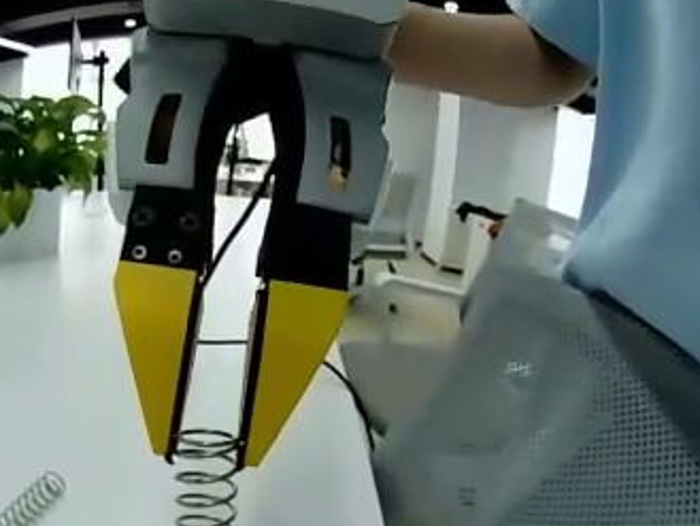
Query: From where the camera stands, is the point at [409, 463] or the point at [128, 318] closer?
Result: The point at [128, 318], it seems.
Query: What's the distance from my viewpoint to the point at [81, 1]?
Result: Roughly 3961 mm from the viewpoint.
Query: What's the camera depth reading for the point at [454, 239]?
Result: Maybe 4630 mm.
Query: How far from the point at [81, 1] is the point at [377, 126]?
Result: About 5707 mm, straight-line.
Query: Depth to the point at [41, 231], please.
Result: It's roughly 662 mm from the lens.
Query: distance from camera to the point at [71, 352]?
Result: 358 mm or so.
